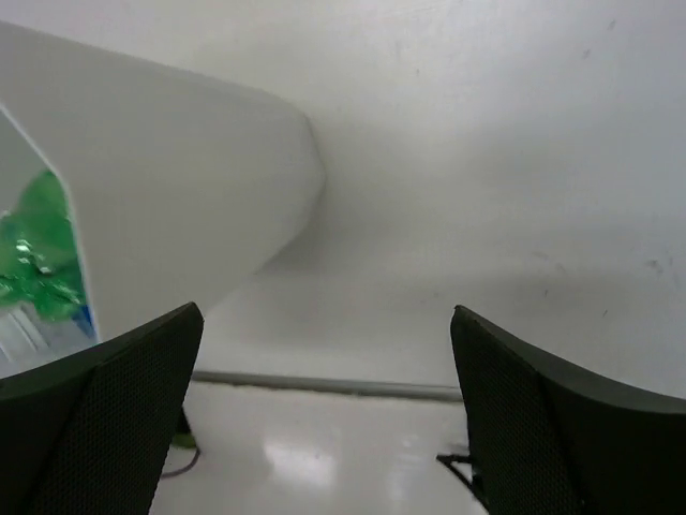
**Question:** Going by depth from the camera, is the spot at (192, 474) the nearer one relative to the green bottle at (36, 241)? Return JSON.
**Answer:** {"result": false}

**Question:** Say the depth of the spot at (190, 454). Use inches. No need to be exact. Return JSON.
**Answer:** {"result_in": 26}

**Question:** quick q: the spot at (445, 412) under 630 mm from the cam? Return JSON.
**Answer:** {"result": true}

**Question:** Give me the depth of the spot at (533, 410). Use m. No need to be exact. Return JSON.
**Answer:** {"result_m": 0.08}

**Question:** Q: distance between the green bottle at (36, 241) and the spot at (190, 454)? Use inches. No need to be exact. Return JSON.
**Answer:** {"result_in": 21}

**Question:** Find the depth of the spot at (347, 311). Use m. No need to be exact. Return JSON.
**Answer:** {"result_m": 0.46}

